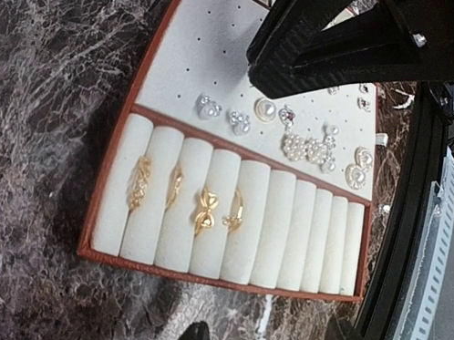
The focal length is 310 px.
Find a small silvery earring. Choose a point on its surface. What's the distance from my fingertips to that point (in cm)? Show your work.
Where the fingertips would meet: pixel (269, 335), depth ~ 9.2 cm
Small silvery earring: pixel (208, 108), depth ~ 13.4 cm
Forward = object depth - fingertip depth = 13.4 - 9.2 = 4.2 cm
Right of the fingertips ~ -2.6 cm
Down from the fingertips ~ -8.0 cm
Total distance = sqrt(forward**2 + right**2 + down**2) = sqrt(4.2**2 + (-2.6)**2 + (-8.0)**2) = 9.4 cm
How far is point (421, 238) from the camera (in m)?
0.265
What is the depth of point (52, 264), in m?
0.105
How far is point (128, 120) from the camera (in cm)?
11.4
